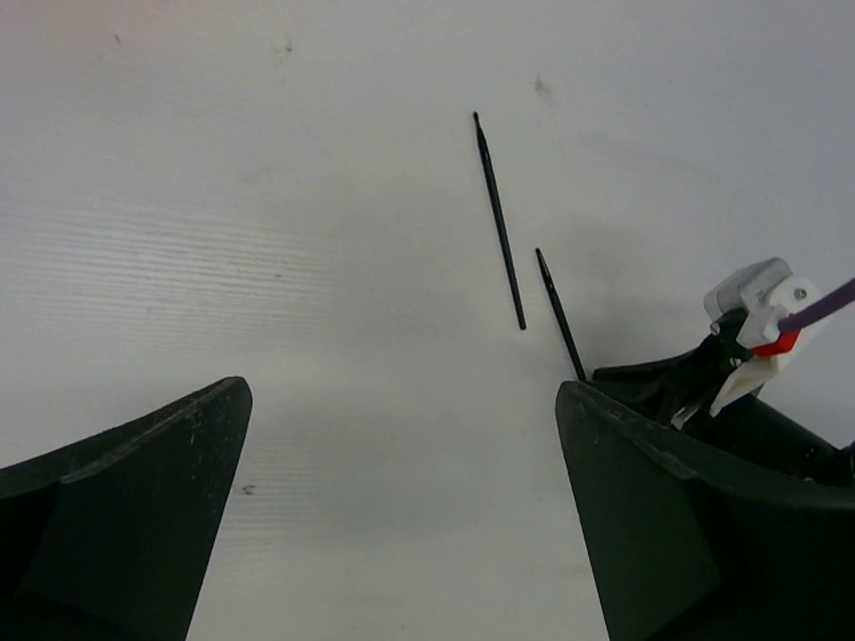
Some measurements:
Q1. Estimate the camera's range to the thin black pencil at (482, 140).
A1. Roughly 37.5 cm.

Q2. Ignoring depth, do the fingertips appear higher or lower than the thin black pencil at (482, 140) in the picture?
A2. Lower.

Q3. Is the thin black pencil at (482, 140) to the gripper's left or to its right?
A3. Right.

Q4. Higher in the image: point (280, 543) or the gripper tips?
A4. The gripper tips.

